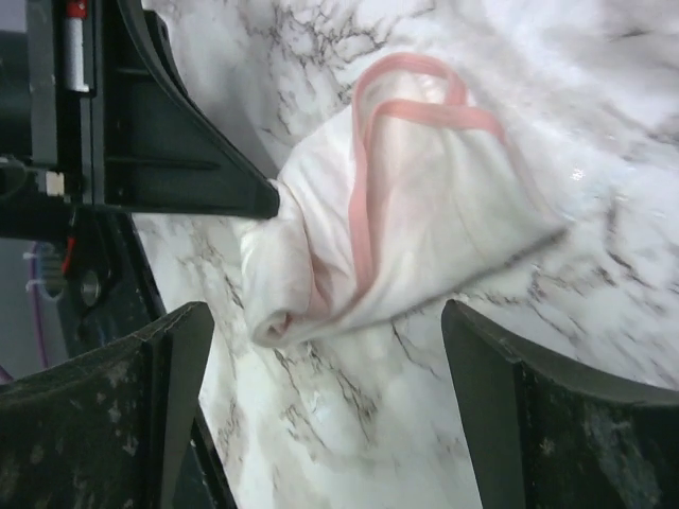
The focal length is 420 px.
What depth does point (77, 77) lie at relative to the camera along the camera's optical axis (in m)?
0.174

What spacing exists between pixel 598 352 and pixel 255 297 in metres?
0.135

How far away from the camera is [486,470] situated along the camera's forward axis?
0.104 meters

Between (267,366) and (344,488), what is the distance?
75mm

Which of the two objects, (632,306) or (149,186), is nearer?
(632,306)

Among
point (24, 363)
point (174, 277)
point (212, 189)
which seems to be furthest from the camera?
point (24, 363)

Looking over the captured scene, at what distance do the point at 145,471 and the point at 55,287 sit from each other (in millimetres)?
397

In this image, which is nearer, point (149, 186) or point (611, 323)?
point (611, 323)

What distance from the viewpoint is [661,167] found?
5.27 inches

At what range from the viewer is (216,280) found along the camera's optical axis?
0.873 feet

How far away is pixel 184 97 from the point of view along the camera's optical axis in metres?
0.207

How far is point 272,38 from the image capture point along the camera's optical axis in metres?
0.250

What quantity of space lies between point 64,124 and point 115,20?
0.050 meters

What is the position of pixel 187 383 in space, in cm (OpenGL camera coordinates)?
(-4.7, -3.8, -12.4)

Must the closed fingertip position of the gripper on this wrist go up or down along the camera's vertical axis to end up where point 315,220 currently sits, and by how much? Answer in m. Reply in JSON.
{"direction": "up", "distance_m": 0.037}

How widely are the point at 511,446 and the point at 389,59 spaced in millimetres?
171

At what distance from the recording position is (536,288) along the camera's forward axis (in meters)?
0.154

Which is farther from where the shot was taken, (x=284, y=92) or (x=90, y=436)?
(x=284, y=92)

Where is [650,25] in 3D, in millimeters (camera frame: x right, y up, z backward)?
(103, 78, -138)

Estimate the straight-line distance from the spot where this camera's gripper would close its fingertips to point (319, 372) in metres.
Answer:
0.074

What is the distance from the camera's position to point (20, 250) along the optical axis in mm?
480

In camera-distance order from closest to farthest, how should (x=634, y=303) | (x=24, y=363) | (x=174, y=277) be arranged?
(x=634, y=303) < (x=174, y=277) < (x=24, y=363)

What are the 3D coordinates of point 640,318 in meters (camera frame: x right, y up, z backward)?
(0.097, -0.020, -0.135)

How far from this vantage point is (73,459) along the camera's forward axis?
73mm

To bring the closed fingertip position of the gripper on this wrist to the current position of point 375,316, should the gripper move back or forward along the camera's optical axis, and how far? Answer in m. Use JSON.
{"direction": "forward", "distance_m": 0.040}

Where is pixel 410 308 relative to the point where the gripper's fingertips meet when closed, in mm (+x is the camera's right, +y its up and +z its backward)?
(35, -3, -34)

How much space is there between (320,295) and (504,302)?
78 millimetres
